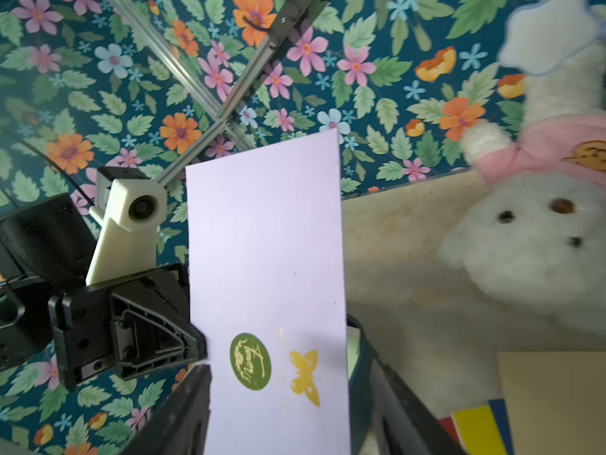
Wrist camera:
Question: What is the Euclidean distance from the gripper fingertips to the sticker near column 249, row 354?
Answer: 52 millimeters

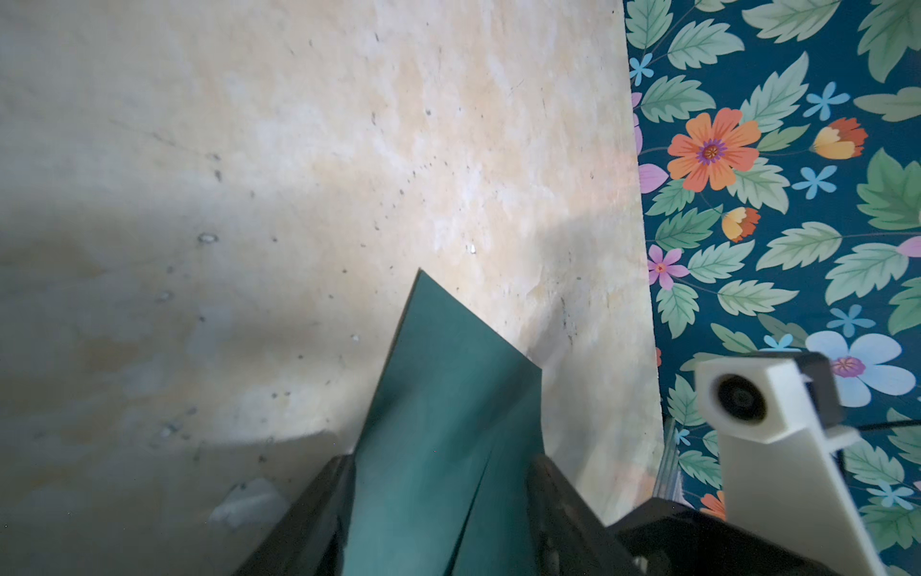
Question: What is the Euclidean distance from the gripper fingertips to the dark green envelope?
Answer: 29 millimeters

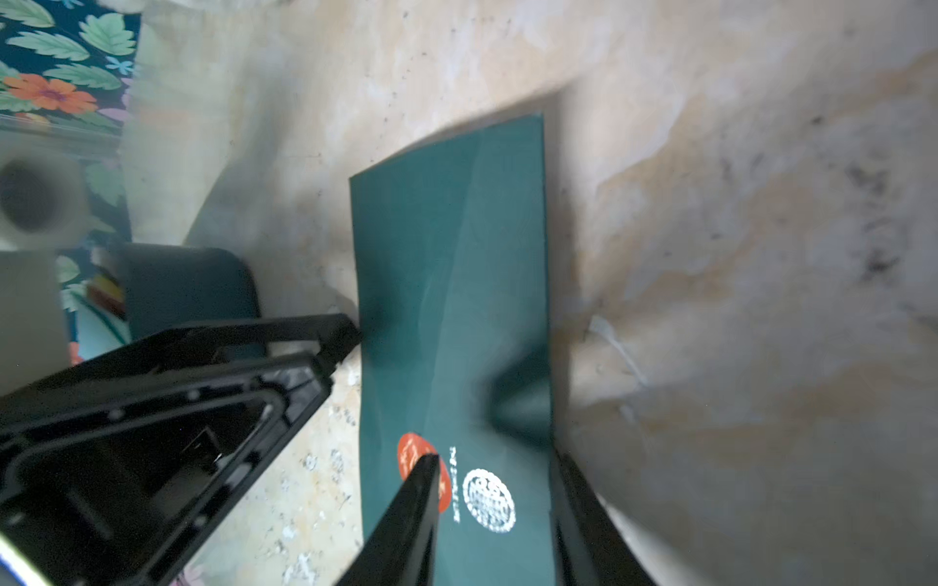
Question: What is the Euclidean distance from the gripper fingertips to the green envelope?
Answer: 79 millimeters

